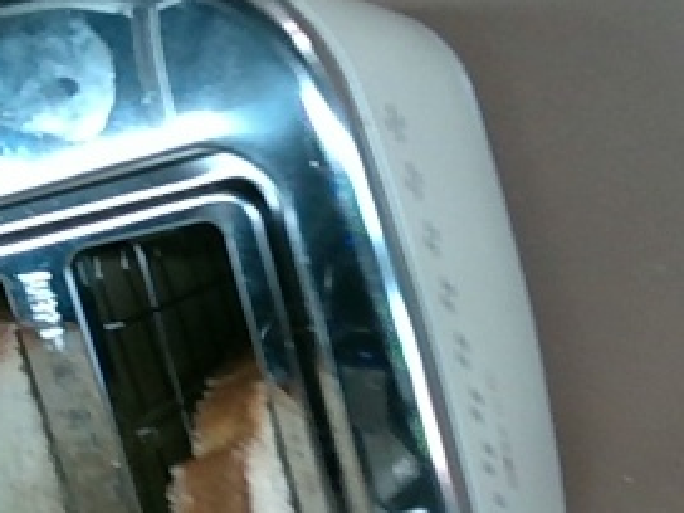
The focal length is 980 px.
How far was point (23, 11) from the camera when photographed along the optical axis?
0.194 m

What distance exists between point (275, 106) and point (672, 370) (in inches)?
8.82

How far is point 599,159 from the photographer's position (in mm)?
347

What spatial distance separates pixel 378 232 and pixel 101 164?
0.056 metres

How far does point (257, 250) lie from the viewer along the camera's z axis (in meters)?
0.191

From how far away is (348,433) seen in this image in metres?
0.194

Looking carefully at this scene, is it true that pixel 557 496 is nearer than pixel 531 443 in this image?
No

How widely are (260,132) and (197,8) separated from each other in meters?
0.025

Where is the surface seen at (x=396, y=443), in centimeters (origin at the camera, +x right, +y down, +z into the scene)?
(1.1, 3.8, 19.3)

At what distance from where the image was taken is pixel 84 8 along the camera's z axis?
19.1 cm

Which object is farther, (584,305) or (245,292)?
(584,305)

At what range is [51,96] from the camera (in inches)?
7.64

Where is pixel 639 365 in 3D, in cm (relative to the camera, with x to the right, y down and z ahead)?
(11.0, 4.0, 35.4)

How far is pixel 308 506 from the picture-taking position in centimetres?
19.3

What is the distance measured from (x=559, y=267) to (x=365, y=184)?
0.185 meters

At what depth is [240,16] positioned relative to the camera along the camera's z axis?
7.32 inches

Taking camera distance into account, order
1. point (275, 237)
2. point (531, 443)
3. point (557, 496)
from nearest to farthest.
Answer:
1. point (275, 237)
2. point (531, 443)
3. point (557, 496)

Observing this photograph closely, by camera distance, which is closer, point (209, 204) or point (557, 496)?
point (209, 204)

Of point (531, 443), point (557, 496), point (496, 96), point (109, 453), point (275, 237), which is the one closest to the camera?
point (275, 237)

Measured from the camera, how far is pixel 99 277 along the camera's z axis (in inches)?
8.21

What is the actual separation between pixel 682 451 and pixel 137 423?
22.5cm

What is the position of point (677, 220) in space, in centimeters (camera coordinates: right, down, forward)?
(11.9, -1.3, 34.3)

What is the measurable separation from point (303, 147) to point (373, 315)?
0.035 m
